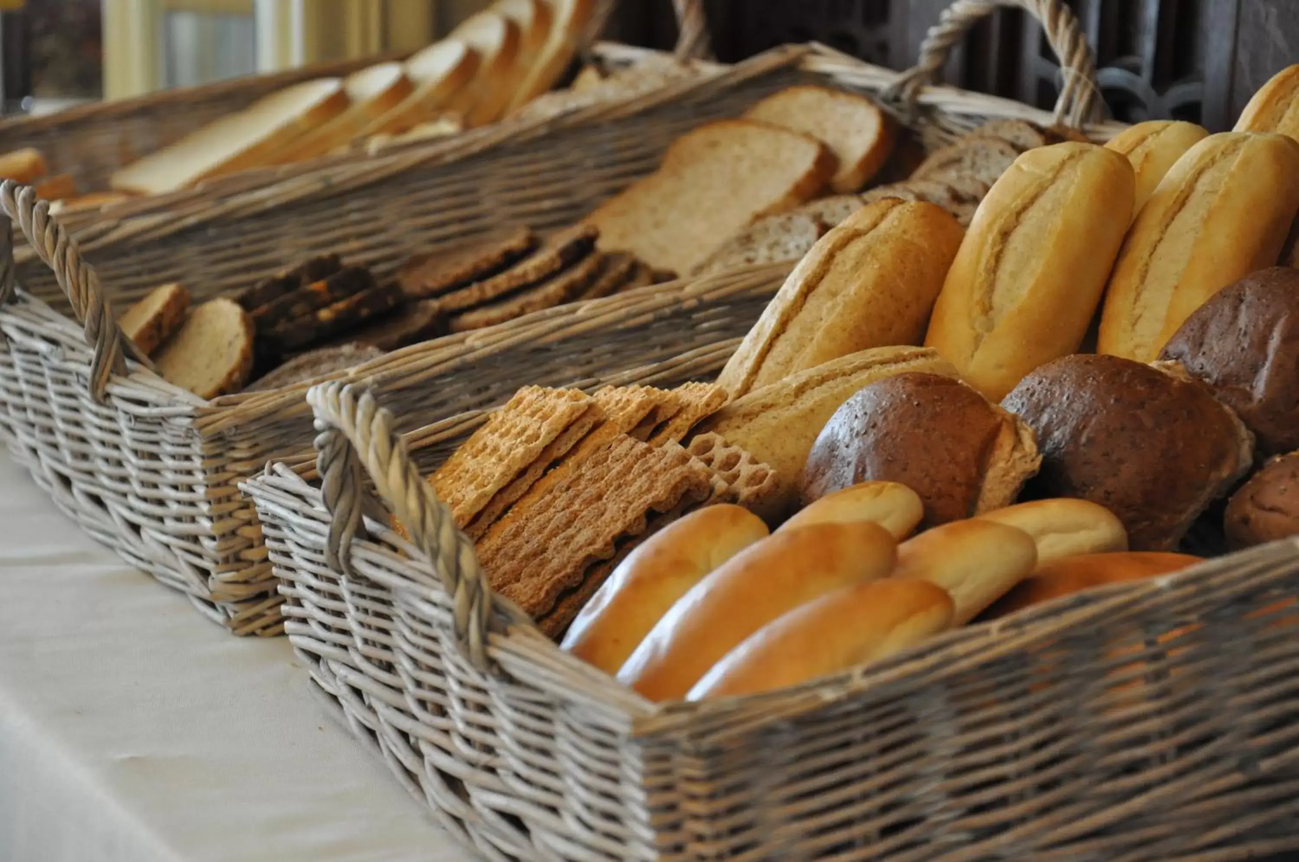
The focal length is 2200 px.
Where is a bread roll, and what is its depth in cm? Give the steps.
Location: (754, 599)
Opposite edges: (618, 679), (878, 526)
Apparent size = sqrt((878 - 618)^2 + (679 - 526)^2) = 302 px
Actual size: about 10.6 cm
Depth = focal length * actual size / apparent size = 2200 * 10.6 / 302 = 77.2 cm
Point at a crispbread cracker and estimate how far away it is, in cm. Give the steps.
Location: (587, 519)
Opposite edges: (491, 584), (686, 452)
Apparent size = sqrt((686 - 491)^2 + (584 - 452)^2) = 235 px
Actual size: about 9.6 cm
Depth = focal length * actual size / apparent size = 2200 * 9.6 / 235 = 89.9 cm
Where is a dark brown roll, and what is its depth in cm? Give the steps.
Location: (1132, 442)
Opposite edges: (1012, 392), (1233, 483)
Apparent size = sqrt((1233 - 1012)^2 + (483 - 392)^2) = 239 px
Actual size: about 9.7 cm
Depth = focal length * actual size / apparent size = 2200 * 9.7 / 239 = 89.3 cm
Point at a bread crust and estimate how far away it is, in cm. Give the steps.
Location: (1032, 265)
Opposite edges: (967, 382), (1102, 148)
Apparent size = sqrt((1102 - 967)^2 + (382 - 148)^2) = 270 px
Actual size: about 12.8 cm
Depth = focal length * actual size / apparent size = 2200 * 12.8 / 270 = 104.3 cm
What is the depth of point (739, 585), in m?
0.775
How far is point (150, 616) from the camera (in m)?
1.043
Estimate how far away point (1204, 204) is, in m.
1.026
